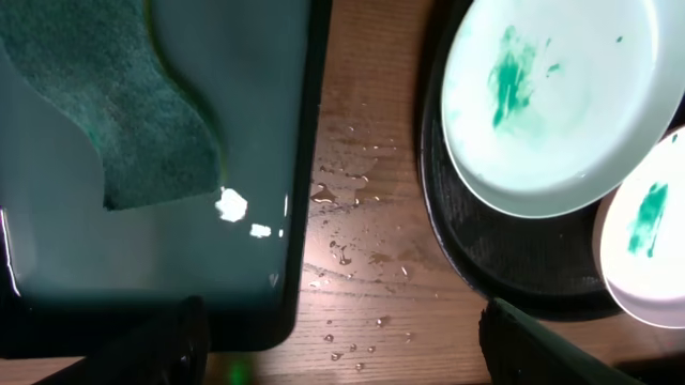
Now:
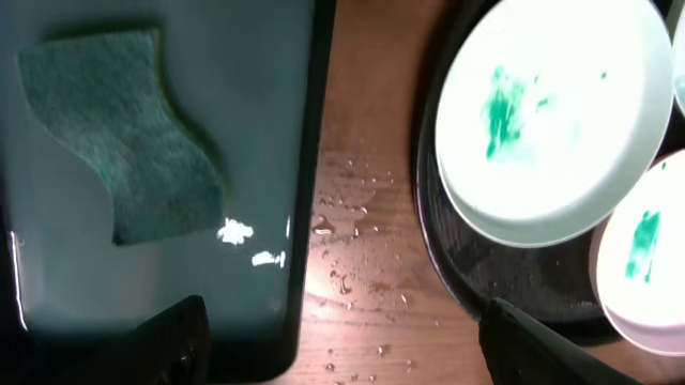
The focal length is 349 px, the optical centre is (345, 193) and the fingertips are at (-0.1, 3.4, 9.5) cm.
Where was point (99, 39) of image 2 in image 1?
out of view
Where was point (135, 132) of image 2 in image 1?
[124, 89]
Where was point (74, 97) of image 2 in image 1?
[56, 49]
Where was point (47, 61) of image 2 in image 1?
[24, 6]
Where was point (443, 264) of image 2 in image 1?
[445, 236]
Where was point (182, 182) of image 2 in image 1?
[175, 143]
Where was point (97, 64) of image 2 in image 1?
[80, 12]
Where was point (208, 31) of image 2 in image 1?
out of view
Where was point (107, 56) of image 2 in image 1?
[90, 3]
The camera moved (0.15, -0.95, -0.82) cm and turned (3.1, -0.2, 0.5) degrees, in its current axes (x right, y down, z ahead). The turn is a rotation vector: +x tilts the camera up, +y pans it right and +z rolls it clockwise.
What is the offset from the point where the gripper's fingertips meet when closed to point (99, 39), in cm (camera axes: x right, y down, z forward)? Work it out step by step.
Match in image 1: out of view, so can't triangulate
Estimated depth ≈ 17.1 cm
Right of the camera ≈ -12.2 cm
Down from the camera ≈ -7.7 cm
From the fingertips = (right, down, depth) − fingertips = (-12.2, -7.7, 17.1) − (-0.1, 3.4, 9.5) = (-12.1, -11.1, 7.6) cm
Would closing now pinch that exact spot? no
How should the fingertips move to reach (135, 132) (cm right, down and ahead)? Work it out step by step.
Match in image 1: (124, 89)
Lens distortion: small
Corrected for the turn = (124, 89) rotated by (-3.1, 0.2, -0.5) degrees = (128, 111)
Shift in y = 111 − 132 = -21 px
Pixels from centre = 111 − 193 = -82 px
Depth = (focal length × move down − pixels from centre × move ahead) / shift = (349 × (-0.95) − (-82) × (-0.82)) / (-21) = (-331.55 − 67.24) / (-21) = -398.79 / (-21) = 19.0 cm
Right of the camera = (x − centre x) × depth / focal length = (135 − 345) × 19.0 / 349 = -11.4 cm
Down from the camera = (y − centre y) × depth / focal length = (132 − 193) × 19.0 / 349 = -3.3 cm
From the fingertips = (right, down, depth) − fingertips = (-11.4, -3.3, 19.0) − (-0.1, 3.4, 9.5) = (-11.3, -6.7, 9.5) cm
Would closing now pinch that exact spot? no
